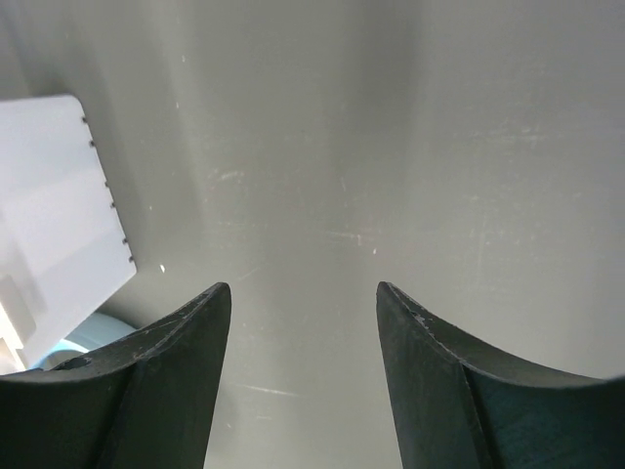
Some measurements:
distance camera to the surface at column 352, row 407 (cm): 31
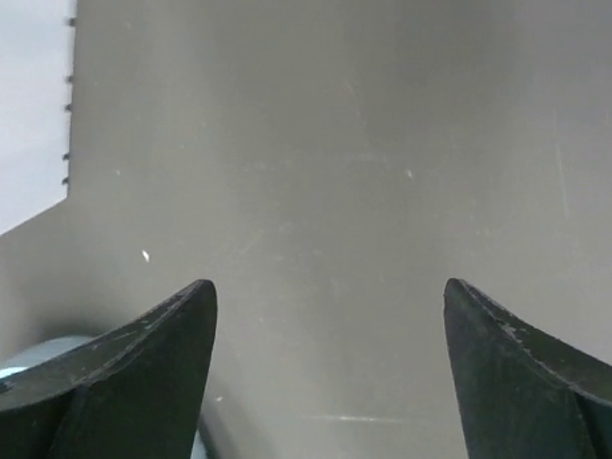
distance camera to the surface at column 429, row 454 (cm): 30
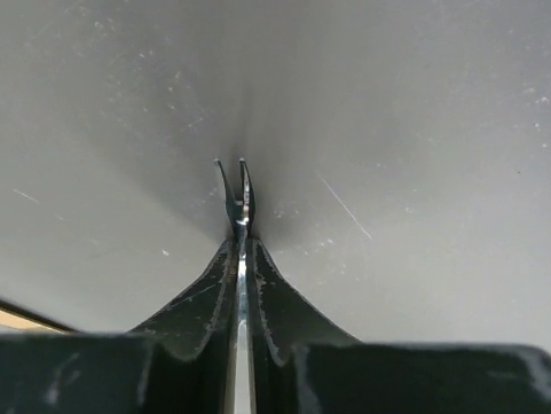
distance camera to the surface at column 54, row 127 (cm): 11
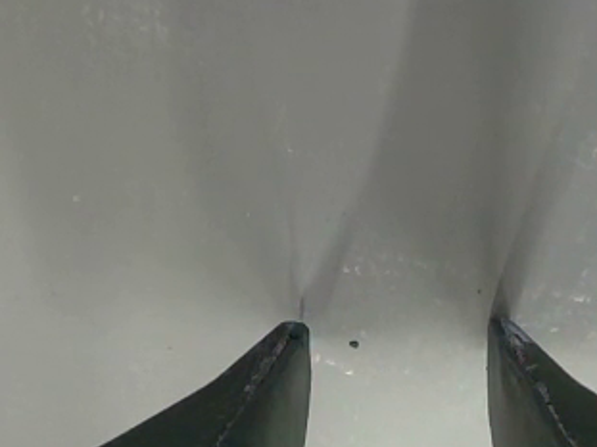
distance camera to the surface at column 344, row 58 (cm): 12
